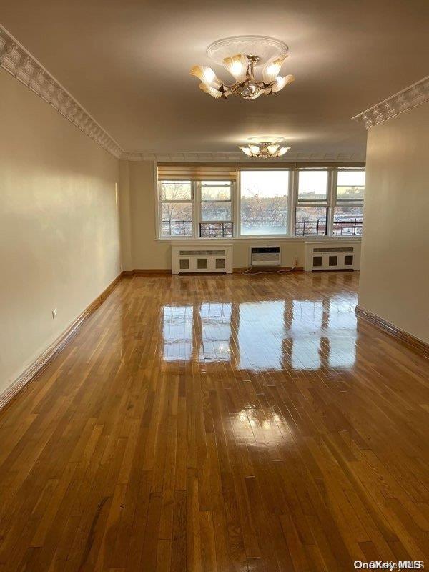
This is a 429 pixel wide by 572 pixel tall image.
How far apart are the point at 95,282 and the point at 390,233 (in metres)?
4.26

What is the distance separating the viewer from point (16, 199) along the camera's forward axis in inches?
132

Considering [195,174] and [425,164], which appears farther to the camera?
[195,174]

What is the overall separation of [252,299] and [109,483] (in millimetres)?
4887

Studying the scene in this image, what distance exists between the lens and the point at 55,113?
439cm

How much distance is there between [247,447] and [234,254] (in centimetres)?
739

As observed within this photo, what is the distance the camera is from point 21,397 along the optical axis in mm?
3217

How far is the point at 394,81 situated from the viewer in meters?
3.96

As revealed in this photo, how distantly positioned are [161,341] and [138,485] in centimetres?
249

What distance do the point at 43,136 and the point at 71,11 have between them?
1710 mm

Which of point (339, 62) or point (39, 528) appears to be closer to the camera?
point (39, 528)

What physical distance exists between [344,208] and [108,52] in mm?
7801

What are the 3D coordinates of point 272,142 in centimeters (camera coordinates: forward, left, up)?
(712, -102, 251)

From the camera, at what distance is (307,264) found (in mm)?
9844

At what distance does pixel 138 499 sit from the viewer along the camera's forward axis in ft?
6.79

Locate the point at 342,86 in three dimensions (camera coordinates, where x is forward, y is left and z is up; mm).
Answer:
(4160, -1314, 2046)

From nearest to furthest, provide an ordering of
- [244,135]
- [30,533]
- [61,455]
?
[30,533] → [61,455] → [244,135]

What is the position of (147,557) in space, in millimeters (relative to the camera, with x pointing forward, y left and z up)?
(1727, 284, -1153)

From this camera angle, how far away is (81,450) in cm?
249

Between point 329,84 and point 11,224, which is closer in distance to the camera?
point 11,224

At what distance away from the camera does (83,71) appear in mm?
3670

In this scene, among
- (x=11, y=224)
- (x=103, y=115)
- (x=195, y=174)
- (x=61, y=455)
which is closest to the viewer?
(x=61, y=455)

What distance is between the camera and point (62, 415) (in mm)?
2924
